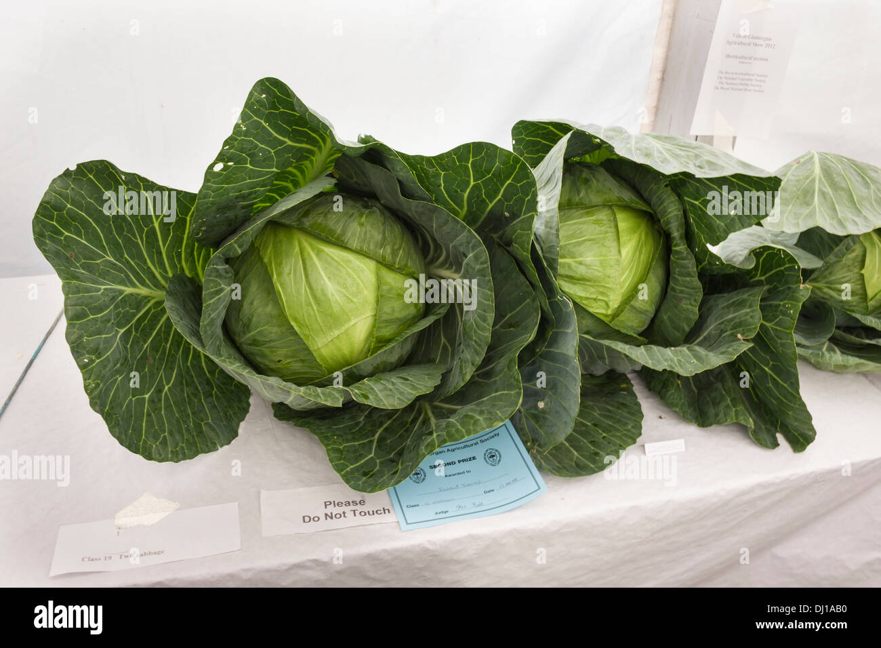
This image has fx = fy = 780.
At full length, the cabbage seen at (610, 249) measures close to 0.234m.
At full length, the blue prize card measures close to 0.177m.
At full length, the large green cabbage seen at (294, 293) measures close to 0.564m.
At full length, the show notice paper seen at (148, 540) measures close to 0.205m.
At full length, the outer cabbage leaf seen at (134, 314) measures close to 0.362m.
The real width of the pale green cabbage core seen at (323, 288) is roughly 0.237m.
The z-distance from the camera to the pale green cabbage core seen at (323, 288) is 0.890m.
